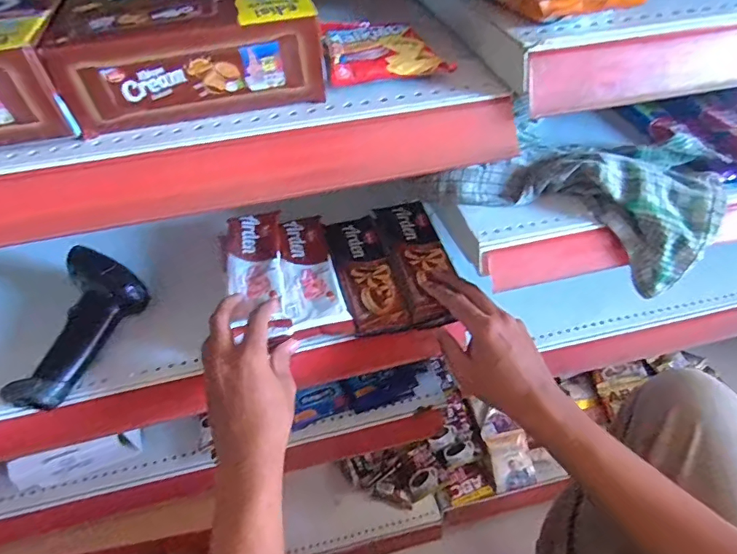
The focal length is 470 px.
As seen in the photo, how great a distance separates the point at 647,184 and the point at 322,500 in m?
0.733

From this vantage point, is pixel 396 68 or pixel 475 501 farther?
pixel 475 501

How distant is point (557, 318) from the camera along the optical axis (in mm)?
619

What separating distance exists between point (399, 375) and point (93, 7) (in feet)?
1.728

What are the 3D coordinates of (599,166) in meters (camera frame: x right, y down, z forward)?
(0.216, -0.103, 0.436)

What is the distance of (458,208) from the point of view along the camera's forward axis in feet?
1.542

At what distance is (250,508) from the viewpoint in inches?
12.99

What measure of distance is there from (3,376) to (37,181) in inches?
9.56

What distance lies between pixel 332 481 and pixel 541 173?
0.672 m

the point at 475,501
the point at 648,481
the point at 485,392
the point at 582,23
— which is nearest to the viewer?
the point at 582,23

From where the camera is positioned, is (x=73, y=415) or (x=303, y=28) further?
(x=73, y=415)

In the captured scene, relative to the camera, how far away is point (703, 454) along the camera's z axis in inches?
16.02

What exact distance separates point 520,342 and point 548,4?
26.5cm

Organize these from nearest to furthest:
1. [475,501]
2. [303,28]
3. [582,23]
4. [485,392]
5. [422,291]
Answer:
1. [303,28]
2. [582,23]
3. [485,392]
4. [422,291]
5. [475,501]

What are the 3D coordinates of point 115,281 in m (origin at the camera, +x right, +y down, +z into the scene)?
(-0.266, 0.004, 0.490)

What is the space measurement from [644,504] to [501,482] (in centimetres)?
55.4

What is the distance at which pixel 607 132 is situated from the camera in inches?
21.35

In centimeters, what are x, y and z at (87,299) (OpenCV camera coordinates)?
(-28.6, 2.3, 47.5)

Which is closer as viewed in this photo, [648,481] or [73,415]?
[648,481]

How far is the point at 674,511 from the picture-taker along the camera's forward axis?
335 mm

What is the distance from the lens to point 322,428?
638 mm

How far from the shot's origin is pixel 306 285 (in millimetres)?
492

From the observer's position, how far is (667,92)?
1.050 ft
